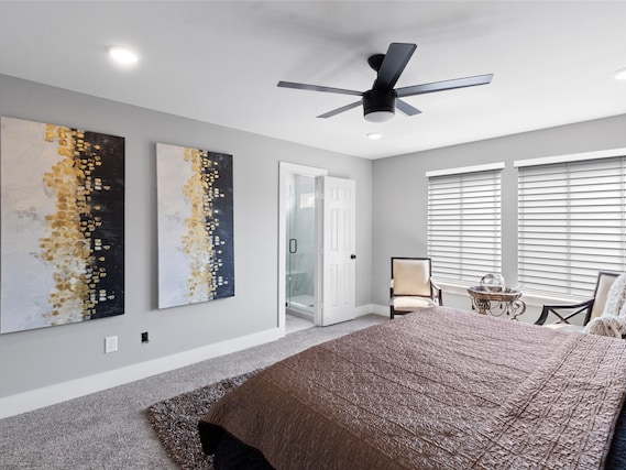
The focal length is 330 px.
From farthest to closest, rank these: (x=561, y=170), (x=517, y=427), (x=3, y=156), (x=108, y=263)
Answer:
(x=561, y=170) > (x=108, y=263) > (x=3, y=156) > (x=517, y=427)

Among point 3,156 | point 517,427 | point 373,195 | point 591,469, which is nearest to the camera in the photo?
point 591,469

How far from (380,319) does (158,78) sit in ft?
13.6

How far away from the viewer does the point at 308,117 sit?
10.9 ft

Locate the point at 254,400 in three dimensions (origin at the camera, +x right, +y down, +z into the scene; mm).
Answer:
(-253, 718, 1449)

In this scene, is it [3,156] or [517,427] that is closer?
[517,427]

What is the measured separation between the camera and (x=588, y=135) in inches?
134

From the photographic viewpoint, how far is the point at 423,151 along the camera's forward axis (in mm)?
4744

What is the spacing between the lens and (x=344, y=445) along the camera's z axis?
108 cm

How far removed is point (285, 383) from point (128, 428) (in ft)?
5.19

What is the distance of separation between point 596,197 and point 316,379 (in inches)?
142

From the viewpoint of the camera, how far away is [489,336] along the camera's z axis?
2.05 metres

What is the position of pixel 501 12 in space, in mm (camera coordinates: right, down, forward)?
(985, -1162, 1733)

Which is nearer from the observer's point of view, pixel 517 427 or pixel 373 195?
pixel 517 427

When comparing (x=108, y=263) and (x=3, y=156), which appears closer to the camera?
(x=3, y=156)

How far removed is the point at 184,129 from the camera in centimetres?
334

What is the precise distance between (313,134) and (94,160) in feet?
7.34

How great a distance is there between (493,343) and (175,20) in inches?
99.9

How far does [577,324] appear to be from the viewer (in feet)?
11.2

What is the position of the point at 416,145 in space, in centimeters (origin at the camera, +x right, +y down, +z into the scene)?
(139, -119, 444)

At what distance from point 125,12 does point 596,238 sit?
4.38m

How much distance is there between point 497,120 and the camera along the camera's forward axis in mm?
3396

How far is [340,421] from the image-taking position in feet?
3.85
